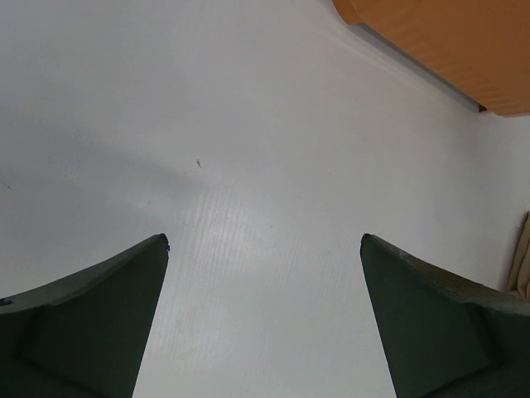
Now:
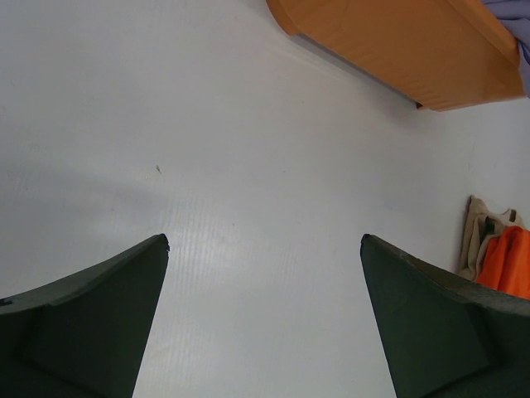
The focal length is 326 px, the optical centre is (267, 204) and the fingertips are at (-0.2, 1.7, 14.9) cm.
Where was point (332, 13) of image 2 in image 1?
[403, 2]
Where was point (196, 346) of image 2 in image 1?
[223, 348]
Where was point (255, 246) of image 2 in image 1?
[291, 250]
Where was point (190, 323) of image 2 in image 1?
[218, 325]
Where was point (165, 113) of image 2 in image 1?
[209, 103]
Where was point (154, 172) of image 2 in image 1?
[194, 166]
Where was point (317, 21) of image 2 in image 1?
[383, 10]
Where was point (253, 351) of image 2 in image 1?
[280, 357]
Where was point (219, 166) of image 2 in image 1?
[261, 163]
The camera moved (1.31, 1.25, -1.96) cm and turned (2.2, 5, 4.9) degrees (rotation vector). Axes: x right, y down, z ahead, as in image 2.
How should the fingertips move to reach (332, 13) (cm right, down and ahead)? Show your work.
Match in image 1: (403, 2)
Lens distortion: small
With the camera's turn undone = (403, 2) rotated by (-2.2, -5, -4.9) degrees = (352, 15)
Shift in x = 352 - 332 = 20 px
Pixels from centre = 352 - 267 = 85 px
Depth = (focal length · move right - pixels from centre · move ahead) / shift = (326 · 1.31 - 85 · (-1.96)) / 20 = (427.06 - (-166.6)) / 20 = 593.66 / 20 = 29.7 cm
Right of the camera = (x - centre x) · depth / focal length = (332 - 267) · 29.7 / 326 = 5.9 cm
Down from the camera = (y - centre y) · depth / focal length = (13 - 204) · 29.7 / 326 = -17.4 cm
From the fingertips = (right, down, depth) - fingertips = (5.9, -17.4, 29.7) - (-0.2, 1.7, 14.9) = (6.1, -19.1, 14.8) cm
Between the fingers? no
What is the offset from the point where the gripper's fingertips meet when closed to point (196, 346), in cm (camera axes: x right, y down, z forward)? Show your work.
Match in image 1: (223, 348)
Lens distortion: small
With the camera's turn undone = (223, 348) rotated by (-2.2, -5, -4.9) degrees = (206, 370)
Shift in y = 370 - 346 = 24 px
Pixels from centre = 370 - 204 = 166 px
Depth = (focal length · move down - pixels from centre · move ahead) / shift = (326 · 1.25 - 166 · (-1.96)) / 24 = (407.5 - (-325.36)) / 24 = 732.86 / 24 = 30.5 cm
Right of the camera = (x - centre x) · depth / focal length = (196 - 267) · 30.5 / 326 = -6.6 cm
Down from the camera = (y - centre y) · depth / focal length = (346 - 204) · 30.5 / 326 = 13.3 cm
From the fingertips = (right, down, depth) - fingertips = (-6.6, 13.3, 30.5) - (-0.2, 1.7, 14.9) = (-6.4, 11.6, 15.6) cm
Between the fingers? no
